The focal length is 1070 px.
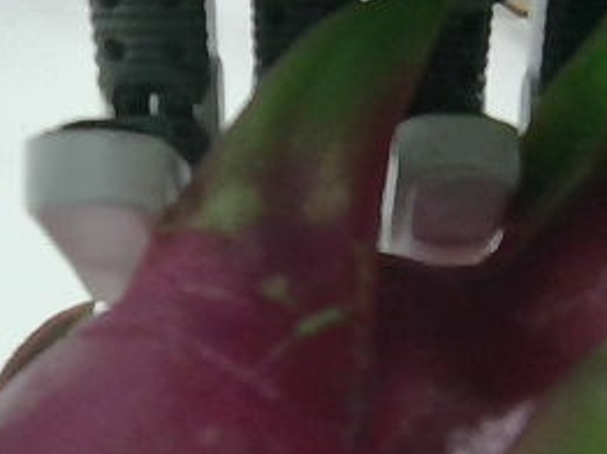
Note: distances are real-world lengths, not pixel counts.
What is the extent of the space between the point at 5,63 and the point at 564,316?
2.211 ft

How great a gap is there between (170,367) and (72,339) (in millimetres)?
14

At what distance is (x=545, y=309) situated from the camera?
0.112 m

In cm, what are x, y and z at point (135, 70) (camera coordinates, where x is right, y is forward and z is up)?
(-2.0, 12.7, 1.8)

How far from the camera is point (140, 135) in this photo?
0.407 ft

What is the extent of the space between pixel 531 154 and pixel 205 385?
5.2cm

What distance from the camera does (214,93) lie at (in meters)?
0.135

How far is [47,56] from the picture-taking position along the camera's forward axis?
76.5 cm

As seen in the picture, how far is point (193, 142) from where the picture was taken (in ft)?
0.426

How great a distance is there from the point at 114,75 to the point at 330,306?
4.4 centimetres

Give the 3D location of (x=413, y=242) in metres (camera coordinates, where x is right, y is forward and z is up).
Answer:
(0.013, 0.130, -0.002)

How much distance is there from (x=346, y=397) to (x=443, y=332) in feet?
0.049

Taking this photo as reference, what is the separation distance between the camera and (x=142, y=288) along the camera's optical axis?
0.351 ft

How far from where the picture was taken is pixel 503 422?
105mm

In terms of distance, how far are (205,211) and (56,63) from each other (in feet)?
2.252

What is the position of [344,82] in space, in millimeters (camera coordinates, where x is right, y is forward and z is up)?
(4, 108, 15)

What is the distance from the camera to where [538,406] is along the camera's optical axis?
0.351ft

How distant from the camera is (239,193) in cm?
10.6
